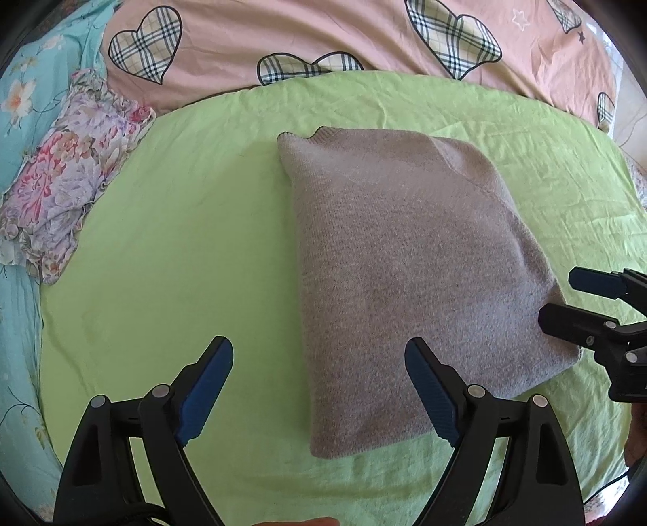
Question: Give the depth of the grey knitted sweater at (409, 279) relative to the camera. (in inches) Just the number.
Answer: 6

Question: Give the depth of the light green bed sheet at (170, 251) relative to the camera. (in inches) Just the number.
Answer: 10

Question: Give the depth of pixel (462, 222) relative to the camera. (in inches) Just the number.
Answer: 7

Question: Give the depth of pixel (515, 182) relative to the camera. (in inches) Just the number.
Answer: 10

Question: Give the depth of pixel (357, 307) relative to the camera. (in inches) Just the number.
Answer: 6

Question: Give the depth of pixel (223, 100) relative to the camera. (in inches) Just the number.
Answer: 15

